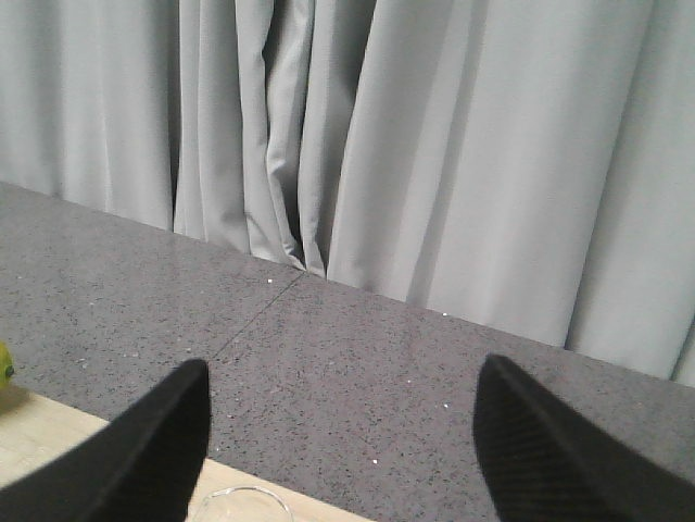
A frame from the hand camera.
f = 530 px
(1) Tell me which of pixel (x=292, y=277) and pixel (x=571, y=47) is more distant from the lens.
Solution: pixel (x=292, y=277)
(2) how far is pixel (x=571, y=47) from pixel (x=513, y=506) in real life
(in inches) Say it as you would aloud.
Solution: twenty inches
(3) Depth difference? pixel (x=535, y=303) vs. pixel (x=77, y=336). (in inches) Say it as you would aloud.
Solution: four inches
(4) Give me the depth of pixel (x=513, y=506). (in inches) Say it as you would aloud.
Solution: four inches
